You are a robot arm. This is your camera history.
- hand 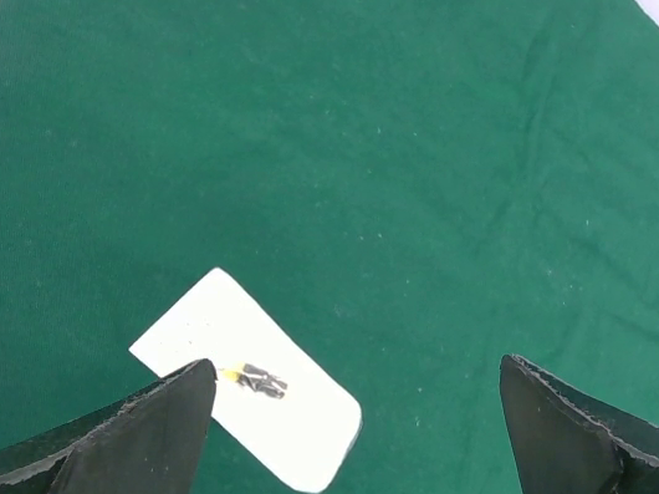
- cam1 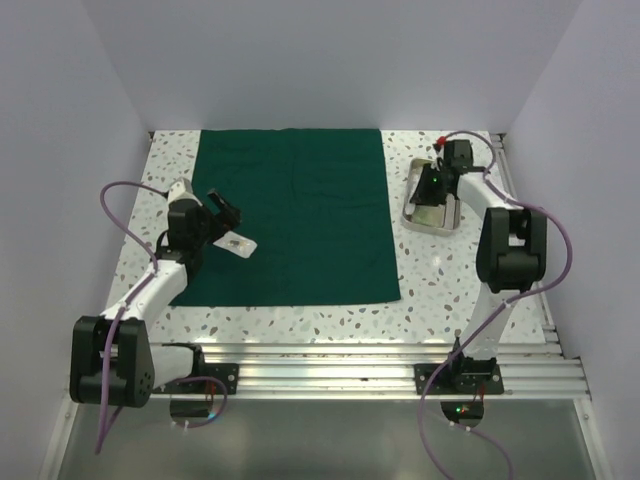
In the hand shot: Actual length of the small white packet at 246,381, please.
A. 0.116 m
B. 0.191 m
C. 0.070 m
A
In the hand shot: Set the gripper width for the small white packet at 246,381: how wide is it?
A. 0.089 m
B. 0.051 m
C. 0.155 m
B
